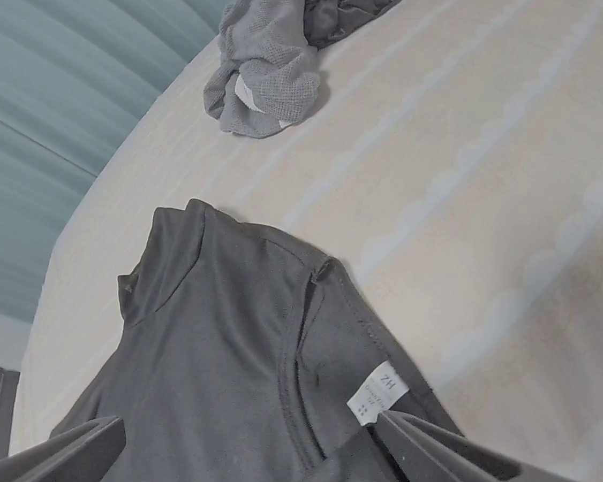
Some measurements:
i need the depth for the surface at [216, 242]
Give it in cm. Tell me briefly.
In this image, the depth of the surface at [216, 242] is roughly 22.8 cm.
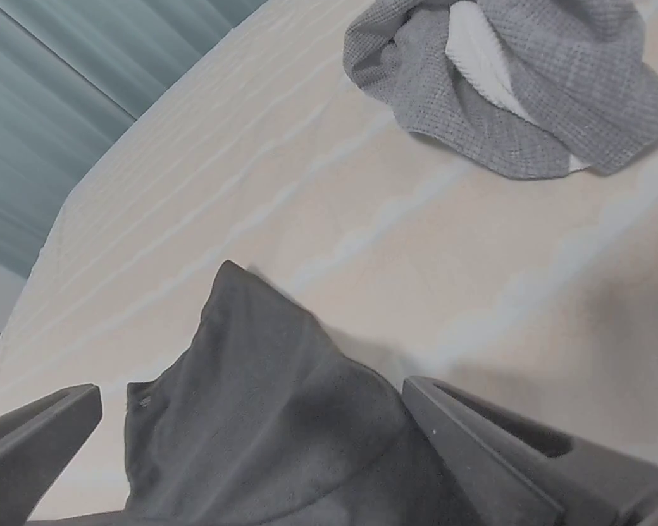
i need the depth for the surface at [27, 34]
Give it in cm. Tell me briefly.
In this image, the depth of the surface at [27, 34] is roughly 71.1 cm.
